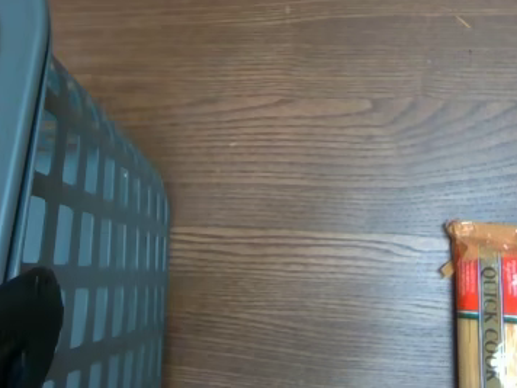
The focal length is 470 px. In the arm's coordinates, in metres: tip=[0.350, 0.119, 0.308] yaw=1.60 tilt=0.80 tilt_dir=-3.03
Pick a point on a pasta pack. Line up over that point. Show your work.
Pasta pack: pixel (511, 271)
Where the gripper would land: (332, 294)
Gap right in the image ≈ 0.136 m
Gap up in the image ≈ 0.017 m
Image right, in the arm's axes = (cos(yaw), sin(yaw)) = (cos(1.60), sin(1.60)) = (-0.029, 1.000)
Image up, in the arm's axes = (-sin(yaw), cos(yaw)) = (-1.000, -0.029)
Move = gap right × image right + gap up × image up = 0.136 × (-0.029, 1.000) + 0.017 × (-1.000, -0.029) = (-0.021, 0.136) m
New position = tip + move = (0.350, 0.119) + (-0.021, 0.136) = (0.329, 0.255) m
Length of the move = √((-0.021)² + 0.136²) = 0.138 m
Lined up before moving (within 0.02 m)? 0.138 ≥ 0.02, so no
